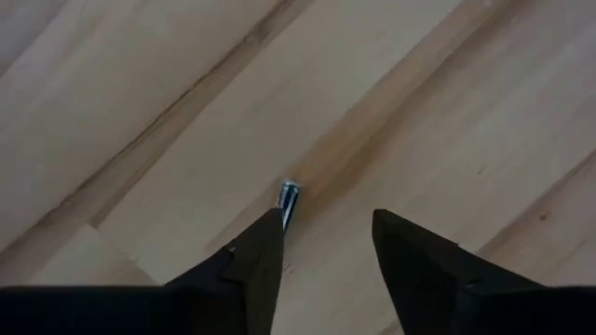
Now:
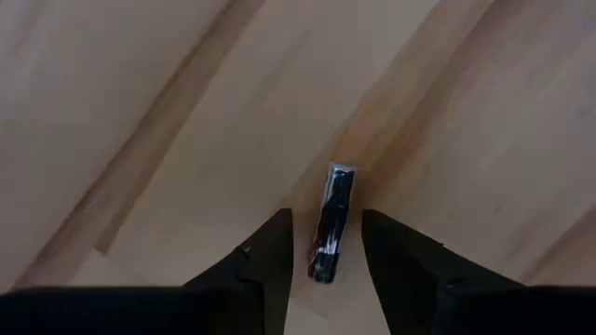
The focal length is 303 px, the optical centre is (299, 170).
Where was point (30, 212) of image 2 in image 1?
[39, 185]
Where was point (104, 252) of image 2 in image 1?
[96, 226]
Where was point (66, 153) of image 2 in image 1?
[81, 140]
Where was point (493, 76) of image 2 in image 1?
[421, 130]
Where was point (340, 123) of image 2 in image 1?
[304, 148]
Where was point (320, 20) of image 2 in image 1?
[298, 71]
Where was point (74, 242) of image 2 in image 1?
[71, 215]
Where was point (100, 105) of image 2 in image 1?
[116, 107]
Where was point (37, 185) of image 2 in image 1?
[50, 163]
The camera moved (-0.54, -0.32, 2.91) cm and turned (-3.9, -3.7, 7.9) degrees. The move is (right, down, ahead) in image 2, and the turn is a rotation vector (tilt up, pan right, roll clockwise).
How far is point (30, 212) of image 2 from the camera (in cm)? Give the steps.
Same point in image 1: (39, 185)
Lens distortion: small
Corrected for the turn = (39, 185) rotated by (3.9, 3.7, -7.9) degrees = (75, 197)
Disparity in x = 75 − 30 = 45 px
Pixels from centre = 75 − 299 = -224 px
Depth = (focal length × move right − pixels from centre × move ahead) / disparity = (303 × (-0.54) − (-224) × 2.91) / 45 = (-163.62 − (-651.84)) / 45 = 488.22 / 45 = 10.8 cm
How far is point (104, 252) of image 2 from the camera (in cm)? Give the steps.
Same point in image 1: (96, 226)
Lens distortion: small
Corrected for the turn = (96, 226) rotated by (3.9, 3.7, -7.9) degrees = (133, 228)
Disparity in x = 133 − 104 = 29 px
Pixels from centre = 133 − 299 = -166 px
Depth = (focal length × move right − pixels from centre × move ahead) / disparity = (303 × (-0.54) − (-166) × 2.91) / 29 = (-163.62 − (-483.06)) / 29 = 319.44 / 29 = 11.0 cm
